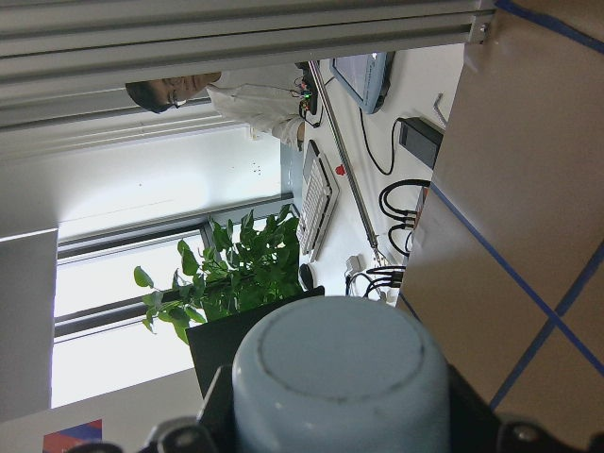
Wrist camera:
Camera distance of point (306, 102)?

46.8 inches

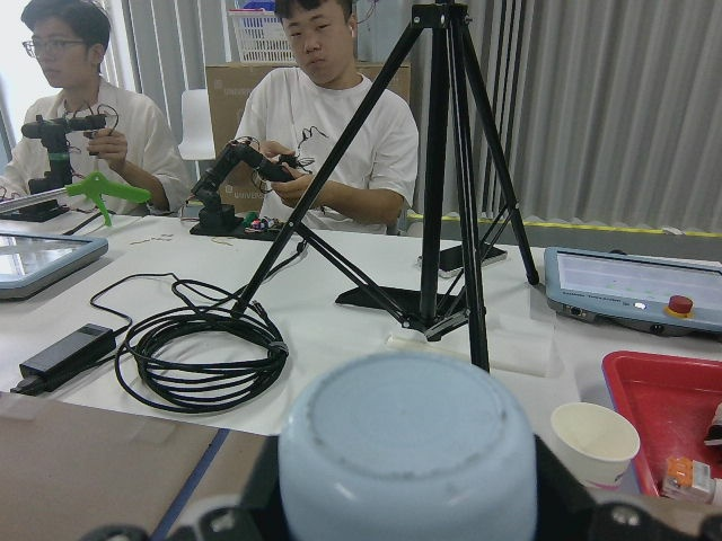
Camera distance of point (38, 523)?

14.7 inches

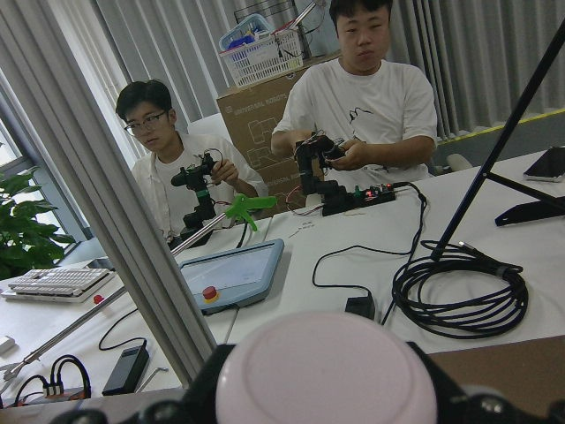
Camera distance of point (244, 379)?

4.4 inches

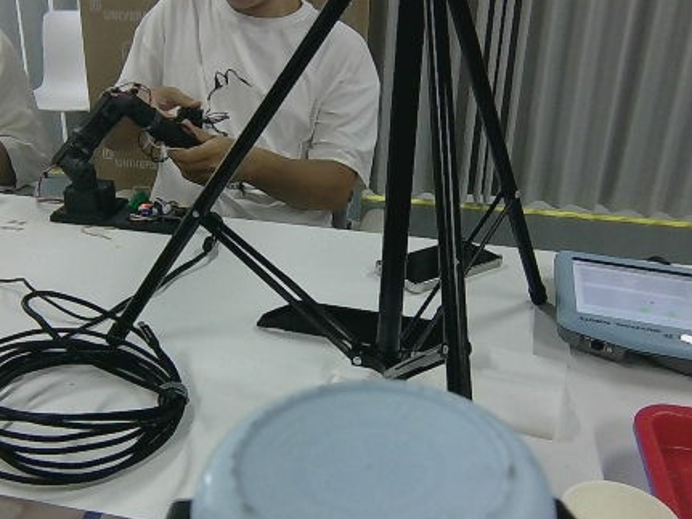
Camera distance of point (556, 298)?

34.1 inches

